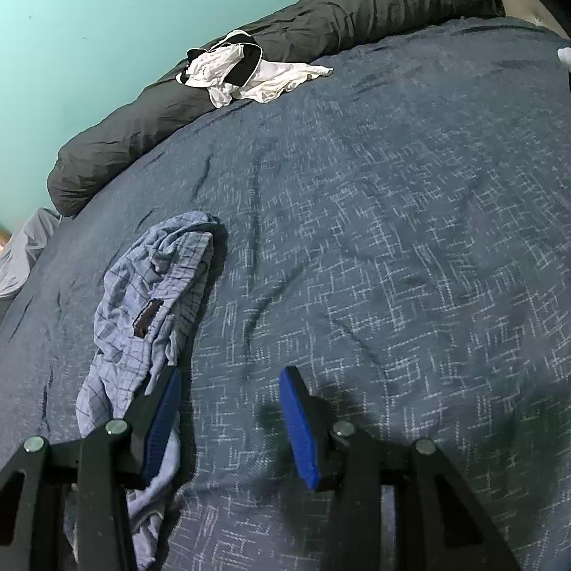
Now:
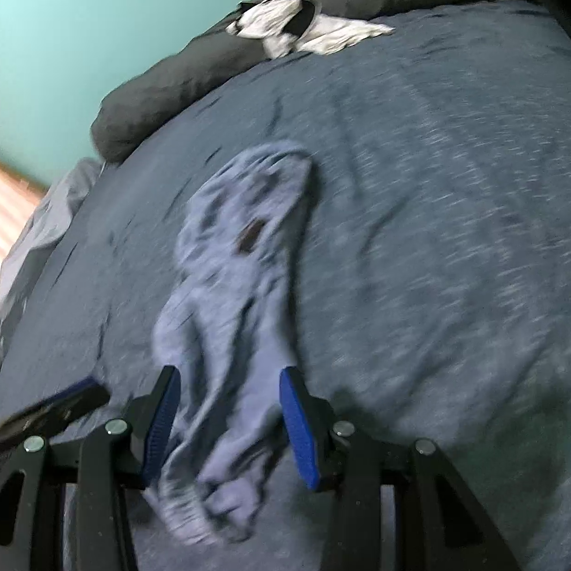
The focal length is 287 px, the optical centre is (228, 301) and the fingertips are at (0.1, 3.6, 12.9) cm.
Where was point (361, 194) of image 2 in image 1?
[257, 266]
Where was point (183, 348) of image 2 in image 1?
[95, 419]
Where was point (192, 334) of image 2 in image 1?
[105, 404]
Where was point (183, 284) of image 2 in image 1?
[97, 359]
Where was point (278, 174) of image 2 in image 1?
[175, 253]
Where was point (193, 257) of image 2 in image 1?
[104, 334]
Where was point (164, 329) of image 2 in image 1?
[83, 399]
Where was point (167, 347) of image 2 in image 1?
[84, 416]
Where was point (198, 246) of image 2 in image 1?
[108, 324]
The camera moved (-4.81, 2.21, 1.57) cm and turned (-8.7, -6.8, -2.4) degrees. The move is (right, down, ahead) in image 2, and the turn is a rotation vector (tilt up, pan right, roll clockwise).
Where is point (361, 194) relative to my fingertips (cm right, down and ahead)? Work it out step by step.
Same point in image 1: (257, 266)
Lens distortion: too large to triangulate
Estimated depth ≈ 17.9 cm
Right of the camera ≈ 9.5 cm
Down from the camera ≈ -7.6 cm
Offset = (right, down, depth) - fingertips = (9.5, -7.6, 17.9) - (0.1, 3.6, 12.9) = (9.4, -11.2, 5.0) cm
If I closed now, would that point be between the fingertips? no
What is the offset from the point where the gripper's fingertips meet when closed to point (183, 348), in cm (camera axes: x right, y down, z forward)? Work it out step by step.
Same point in image 1: (95, 419)
Lens distortion: too large to triangulate
Estimated depth ≈ 19.4 cm
Right of the camera = (x - centre x) * depth / focal length = (183 - 228) * 19.4 / 287 = -3.0 cm
Down from the camera = (y - centre y) * depth / focal length = (348 - 301) * 19.4 / 287 = 3.2 cm
Offset = (right, down, depth) - fingertips = (-3.0, 3.2, 19.4) - (0.1, 3.6, 12.9) = (-3.1, -0.4, 6.5) cm
If I closed now, would that point be between the fingertips? no
